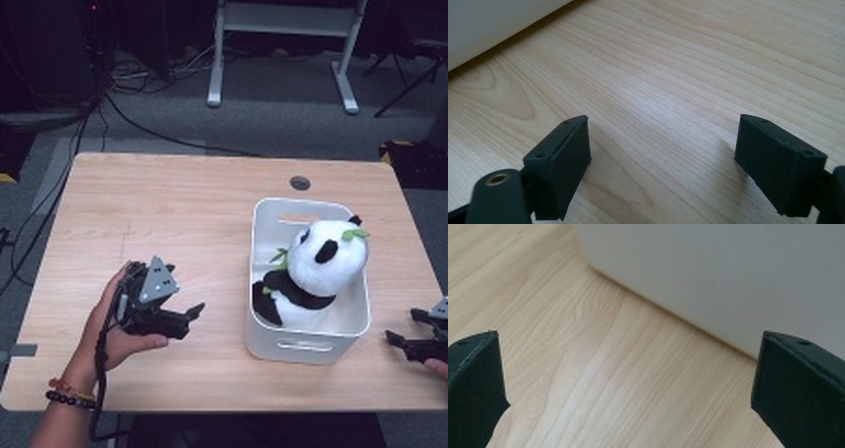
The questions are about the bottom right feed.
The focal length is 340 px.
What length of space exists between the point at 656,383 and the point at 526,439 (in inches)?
3.88

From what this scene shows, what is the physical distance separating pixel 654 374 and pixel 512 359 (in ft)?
0.376

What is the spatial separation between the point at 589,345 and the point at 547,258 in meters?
0.125

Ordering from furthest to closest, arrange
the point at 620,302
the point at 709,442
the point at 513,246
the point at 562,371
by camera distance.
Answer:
the point at 513,246
the point at 620,302
the point at 562,371
the point at 709,442

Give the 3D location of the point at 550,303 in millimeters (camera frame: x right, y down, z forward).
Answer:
(-86, -29, 296)

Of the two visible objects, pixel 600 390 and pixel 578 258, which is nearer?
pixel 600 390

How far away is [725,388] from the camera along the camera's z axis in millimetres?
237

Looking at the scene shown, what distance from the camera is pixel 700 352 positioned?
0.256m

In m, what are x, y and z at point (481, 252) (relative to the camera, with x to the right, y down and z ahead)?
(-0.179, -0.091, 0.351)

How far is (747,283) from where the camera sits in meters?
0.207

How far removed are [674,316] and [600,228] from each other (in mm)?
90

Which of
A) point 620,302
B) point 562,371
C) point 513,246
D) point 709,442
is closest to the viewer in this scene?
point 709,442

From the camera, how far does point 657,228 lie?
223 millimetres

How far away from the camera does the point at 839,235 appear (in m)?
0.159

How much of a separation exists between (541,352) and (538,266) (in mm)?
111

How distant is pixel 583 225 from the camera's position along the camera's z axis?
0.881 feet

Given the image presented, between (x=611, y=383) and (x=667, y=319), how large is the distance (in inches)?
2.93

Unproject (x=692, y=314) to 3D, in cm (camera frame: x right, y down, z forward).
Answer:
(3.4, -1.6, 25.7)

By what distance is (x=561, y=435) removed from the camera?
0.714 feet

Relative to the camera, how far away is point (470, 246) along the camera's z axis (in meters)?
0.359

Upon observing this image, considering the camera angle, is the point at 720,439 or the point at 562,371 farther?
the point at 562,371

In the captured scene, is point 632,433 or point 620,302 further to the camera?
point 620,302

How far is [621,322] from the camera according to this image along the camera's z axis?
0.916 ft
